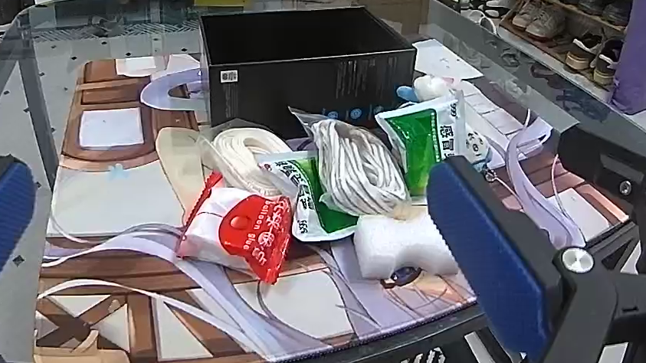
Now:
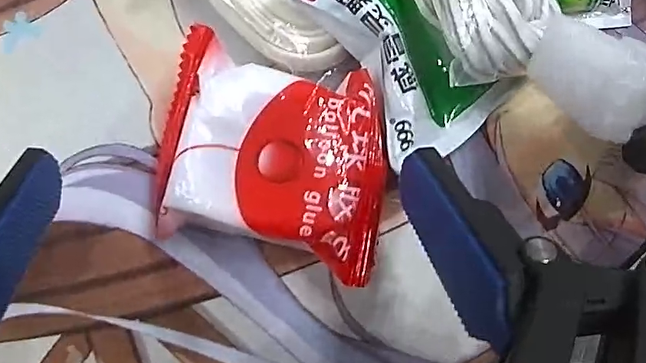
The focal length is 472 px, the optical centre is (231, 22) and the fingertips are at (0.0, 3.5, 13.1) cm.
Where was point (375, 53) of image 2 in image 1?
[296, 193]
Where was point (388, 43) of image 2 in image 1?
[301, 188]
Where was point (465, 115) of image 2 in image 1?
[343, 230]
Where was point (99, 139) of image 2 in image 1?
[154, 221]
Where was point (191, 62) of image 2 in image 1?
[208, 185]
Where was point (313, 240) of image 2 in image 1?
[248, 253]
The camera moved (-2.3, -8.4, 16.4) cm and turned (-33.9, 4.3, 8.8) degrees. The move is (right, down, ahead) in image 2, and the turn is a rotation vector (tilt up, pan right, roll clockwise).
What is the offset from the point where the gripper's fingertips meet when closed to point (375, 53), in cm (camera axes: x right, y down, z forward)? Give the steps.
Match in image 1: (296, 193)
Lens distortion: too large to triangulate
Depth ≈ 14.2 cm
Right of the camera ≈ 4.5 cm
Down from the camera ≈ 1.0 cm
Offset = (right, down, depth) - fingertips = (4.5, 1.0, 14.2) - (0.0, 3.5, 13.1) = (4.5, -2.5, 1.1) cm
Would closing now pinch that exact spot? no
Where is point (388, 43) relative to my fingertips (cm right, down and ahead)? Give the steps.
Match in image 1: (301, 188)
Lens distortion: too large to triangulate
Depth ≈ 13.8 cm
Right of the camera = (x - centre x) · depth / focal length = (388 - 231) · 13.8 / 472 = 4.6 cm
Down from the camera = (y - centre y) · depth / focal length = (43 - 22) · 13.8 / 472 = 0.6 cm
Offset = (right, down, depth) - fingertips = (4.6, 0.6, 13.8) - (0.0, 3.5, 13.1) = (4.6, -2.9, 0.7) cm
Would closing now pinch that exact spot? no
